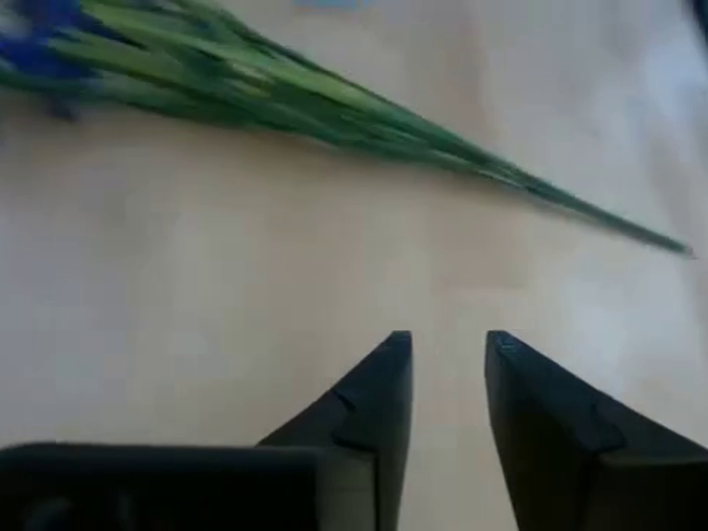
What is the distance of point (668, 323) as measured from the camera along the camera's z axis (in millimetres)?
213

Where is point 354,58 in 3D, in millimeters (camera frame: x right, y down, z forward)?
(1, -95, 221)

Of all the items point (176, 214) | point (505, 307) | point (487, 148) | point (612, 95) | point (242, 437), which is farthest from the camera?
point (612, 95)

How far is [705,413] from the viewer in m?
0.199

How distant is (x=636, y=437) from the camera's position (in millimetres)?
58

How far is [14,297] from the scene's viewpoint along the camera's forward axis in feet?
0.487

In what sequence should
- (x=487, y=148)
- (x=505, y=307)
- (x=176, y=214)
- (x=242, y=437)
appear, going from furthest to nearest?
(x=487, y=148) > (x=505, y=307) > (x=176, y=214) > (x=242, y=437)

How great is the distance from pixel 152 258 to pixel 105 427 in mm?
53

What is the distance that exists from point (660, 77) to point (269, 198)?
10.35 inches

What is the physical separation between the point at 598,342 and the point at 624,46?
203mm

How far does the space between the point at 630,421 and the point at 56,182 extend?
6.96 inches

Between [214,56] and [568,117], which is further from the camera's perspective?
[568,117]

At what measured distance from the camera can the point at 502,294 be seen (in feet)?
0.638

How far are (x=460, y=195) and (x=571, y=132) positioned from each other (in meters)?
0.086

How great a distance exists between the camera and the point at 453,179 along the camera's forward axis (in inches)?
8.26

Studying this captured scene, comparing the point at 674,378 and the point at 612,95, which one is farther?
the point at 612,95

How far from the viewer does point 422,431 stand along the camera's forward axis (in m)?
0.165

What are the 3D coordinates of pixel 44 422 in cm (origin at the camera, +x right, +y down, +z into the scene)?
(-8.6, 4.4, 13.9)

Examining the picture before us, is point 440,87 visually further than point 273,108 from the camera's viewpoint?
Yes

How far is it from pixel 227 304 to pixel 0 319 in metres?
0.063

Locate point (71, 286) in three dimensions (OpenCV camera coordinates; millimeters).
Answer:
(-87, 7, 154)

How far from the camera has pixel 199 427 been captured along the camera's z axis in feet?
0.485

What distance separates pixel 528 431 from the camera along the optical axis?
0.245 ft
